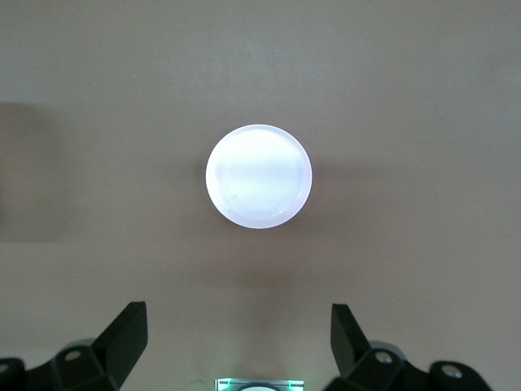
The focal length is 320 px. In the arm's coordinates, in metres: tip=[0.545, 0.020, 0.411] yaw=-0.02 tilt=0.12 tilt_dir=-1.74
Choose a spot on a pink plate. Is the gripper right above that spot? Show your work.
Pink plate: at (258, 177)
Where the gripper would land: (258, 176)
Offset right in the image ≈ 0.000 m
Offset up in the image ≈ -0.001 m
Image right, in the arm's axes = (cos(yaw), sin(yaw)) = (cos(-0.02), sin(-0.02)) = (1.000, -0.020)
Image up, in the arm's axes = (-sin(yaw), cos(yaw)) = (0.020, 1.000)
Move = offset right × image right + offset up × image up = 0.000 × (1.000, -0.020) + (-0.001) × (0.020, 1.000) = (0.000, -0.001) m
New position = tip + move = (0.545, 0.020) + (0.000, -0.001) = (0.545, 0.019) m
Length of the move = √(0.000² + (-0.001)²) = 0.001 m
Lined up (within 0.02 m)? 0.001 < 0.02, so yes
